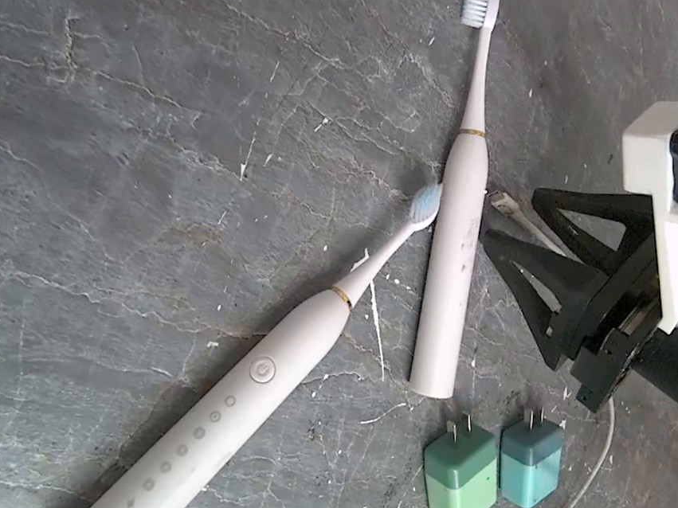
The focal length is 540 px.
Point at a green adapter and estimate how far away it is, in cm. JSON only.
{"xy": [461, 453], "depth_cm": 31.0}
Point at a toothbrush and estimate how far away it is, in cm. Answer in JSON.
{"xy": [190, 453], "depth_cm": 19.9}
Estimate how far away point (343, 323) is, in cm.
24.4
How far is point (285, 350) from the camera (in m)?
0.224
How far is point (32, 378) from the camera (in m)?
0.181
